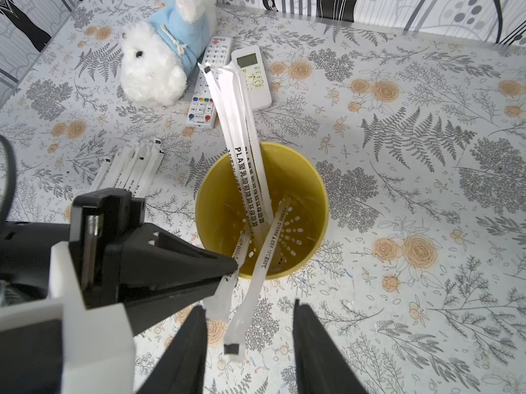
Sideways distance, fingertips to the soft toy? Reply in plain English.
About 14.1 cm to the left, I think.

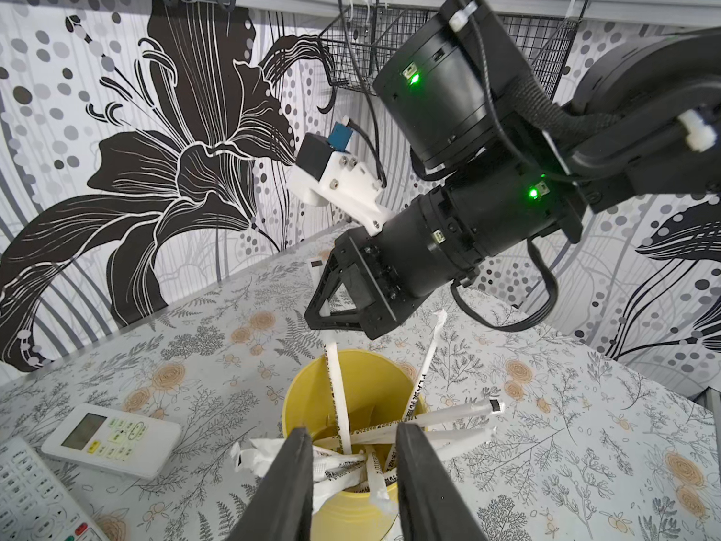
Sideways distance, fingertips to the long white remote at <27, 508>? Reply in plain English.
About 29.5 cm to the left, I think.

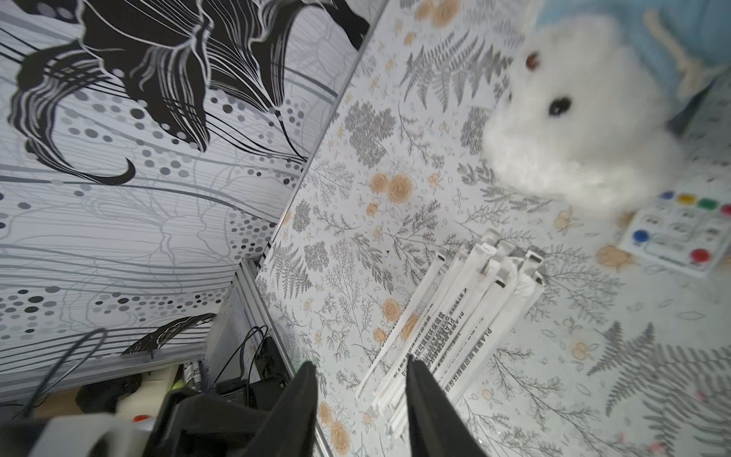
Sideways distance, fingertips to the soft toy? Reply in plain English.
About 14.8 cm to the right, I think.

